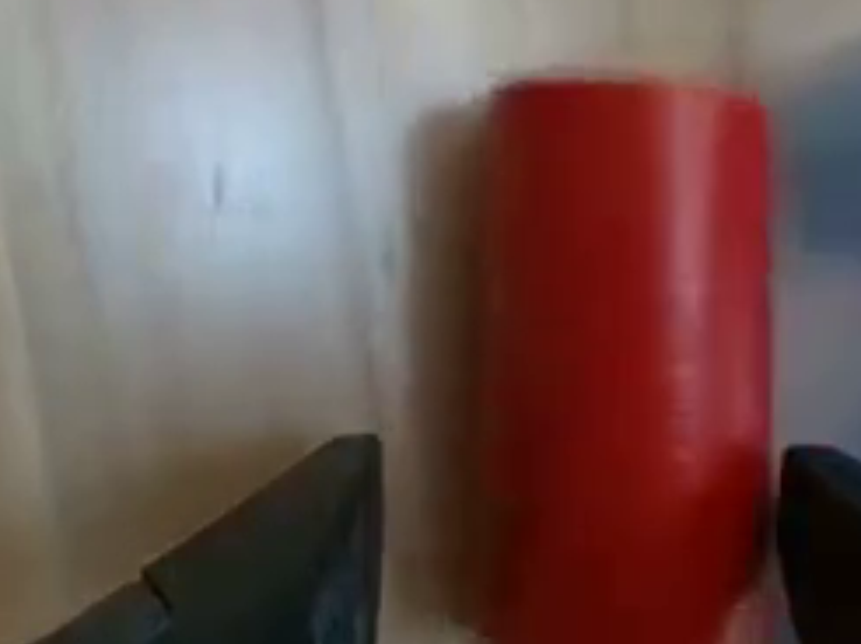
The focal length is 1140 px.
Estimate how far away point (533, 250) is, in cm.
10.8
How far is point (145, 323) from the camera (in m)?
0.11
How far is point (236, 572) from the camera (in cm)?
7.6
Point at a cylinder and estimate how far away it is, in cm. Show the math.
Position in the image: (624, 229)
Edges: (481, 409), (768, 409)
Apparent size = 768 - 481 = 287 px
Actual size ≈ 2.8 cm
Distance from the camera = focal length * actual size / apparent size = 1140 * 2.8 / 287 = 11.1 cm
